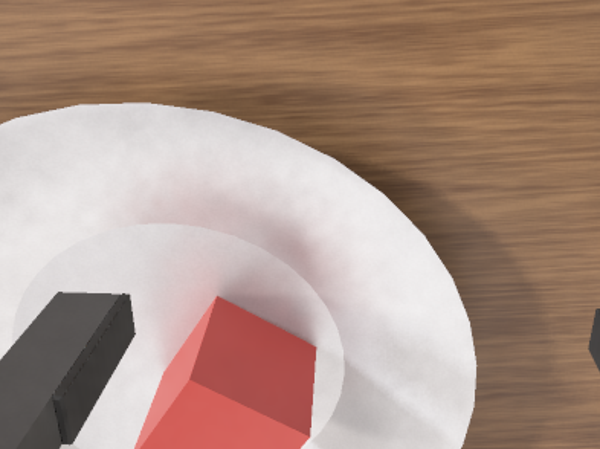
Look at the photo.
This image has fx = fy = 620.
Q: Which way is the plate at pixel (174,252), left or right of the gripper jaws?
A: From what I can see, left.
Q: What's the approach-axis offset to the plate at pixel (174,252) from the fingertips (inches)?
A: About 1.8 inches along the axis.
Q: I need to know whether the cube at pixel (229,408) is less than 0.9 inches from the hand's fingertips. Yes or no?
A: No.
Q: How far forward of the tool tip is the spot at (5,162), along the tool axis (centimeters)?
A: 3.2 centimeters from the fingertips.
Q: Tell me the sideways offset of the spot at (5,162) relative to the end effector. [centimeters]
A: Close to 9.1 centimeters left.
